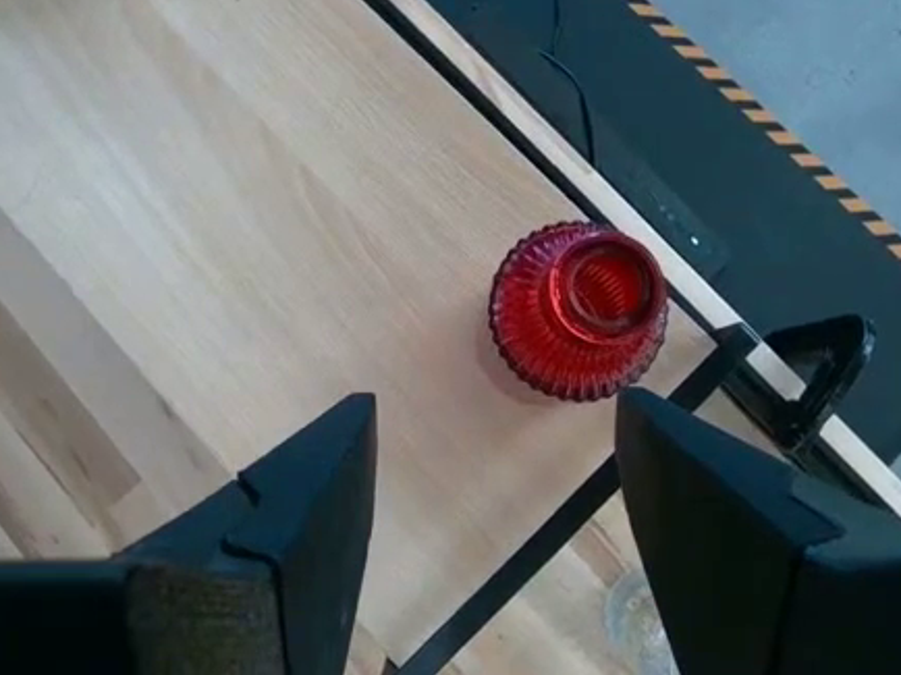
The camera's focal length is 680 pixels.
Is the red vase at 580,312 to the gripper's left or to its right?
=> right
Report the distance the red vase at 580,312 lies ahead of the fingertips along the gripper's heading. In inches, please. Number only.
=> 3.0
